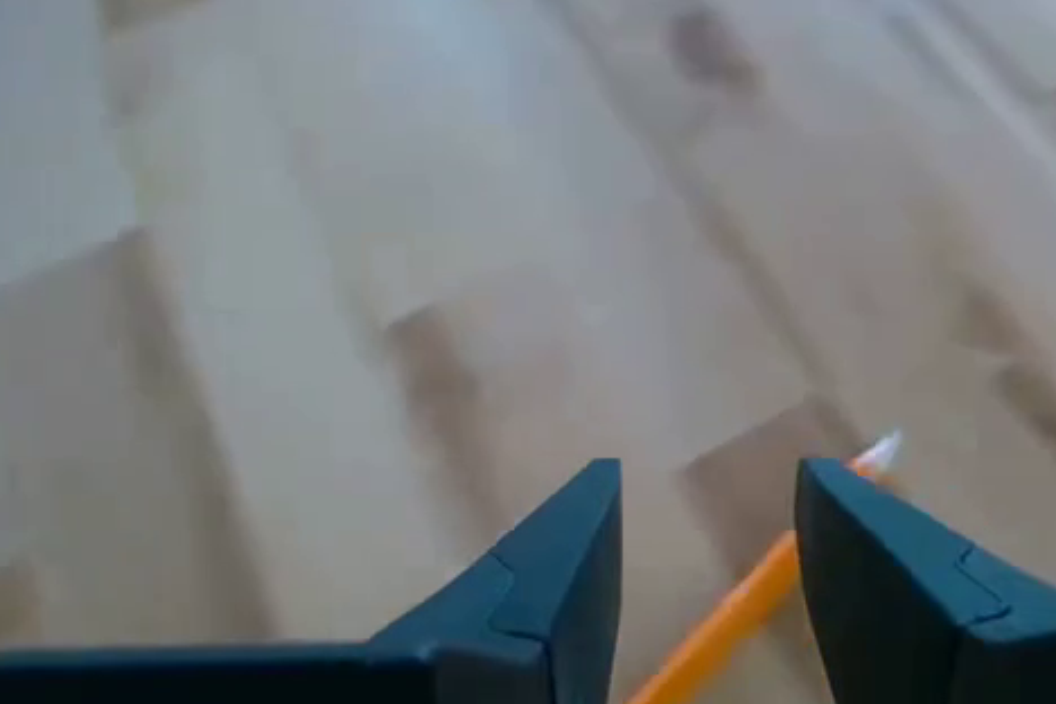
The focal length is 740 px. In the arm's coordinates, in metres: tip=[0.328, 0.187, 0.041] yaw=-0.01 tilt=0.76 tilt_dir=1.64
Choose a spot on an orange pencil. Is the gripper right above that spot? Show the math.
Orange pencil: at (725, 619)
Where the gripper would land: (704, 543)
Error right in the image ≈ 0.003 m
Error up in the image ≈ -0.016 m
Image right, in the arm's axes = (cos(yaw), sin(yaw)) = (cos(-0.01), sin(-0.01)) = (1.000, -0.010)
Image up, in the arm's axes = (-sin(yaw), cos(yaw)) = (0.010, 1.000)
Move = error right * image right + error up * image up = 0.003 * (1.000, -0.010) + (-0.016) * (0.010, 1.000) = (0.003, -0.016) m
Target = tip + move = (0.328, 0.187) + (0.003, -0.016) = (0.331, 0.171) m
Distance to move = sqrt(0.003^2 + (-0.016)^2) = 0.016 m
Lined up (within 0.02 m)? 0.016 < 0.02, so yes
